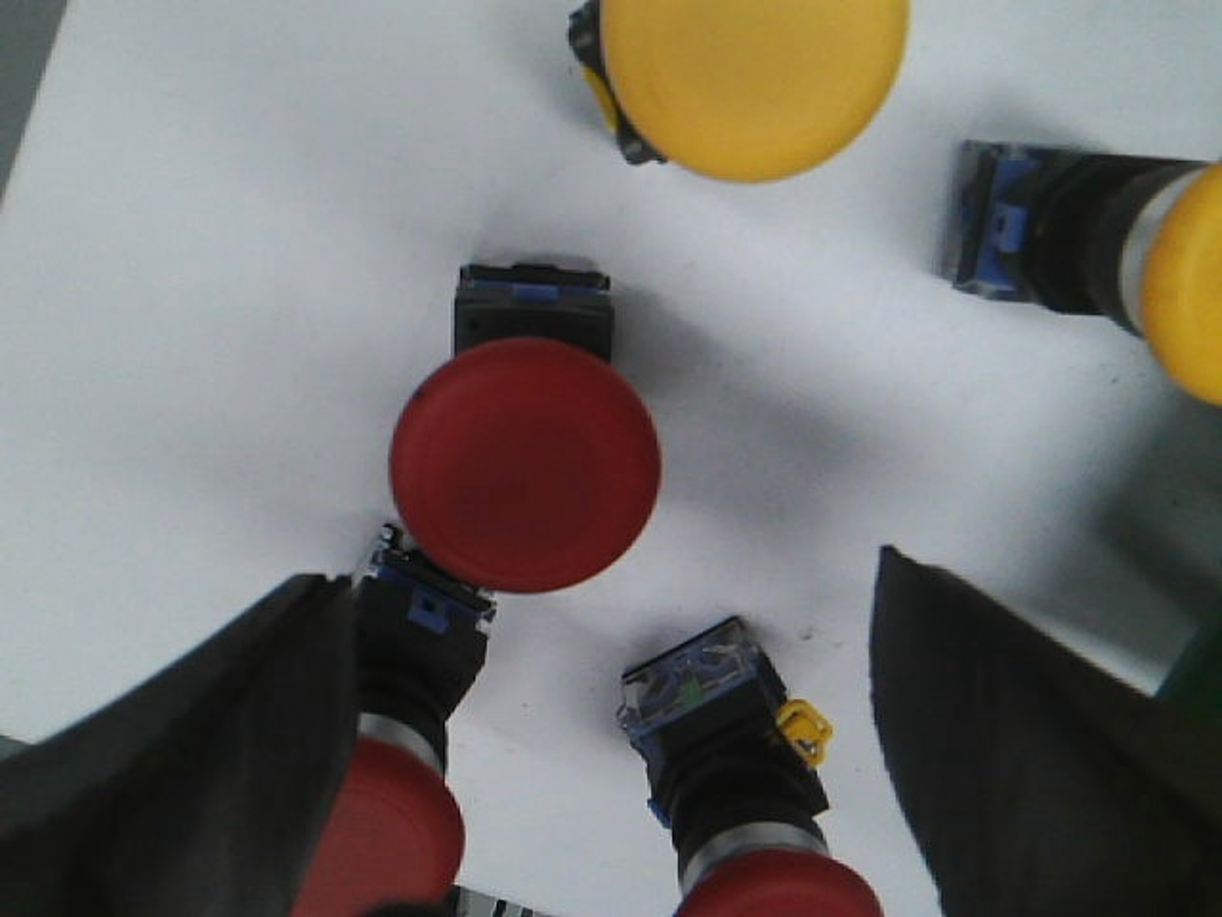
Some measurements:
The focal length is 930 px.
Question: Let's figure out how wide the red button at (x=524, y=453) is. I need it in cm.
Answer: 3.8 cm.

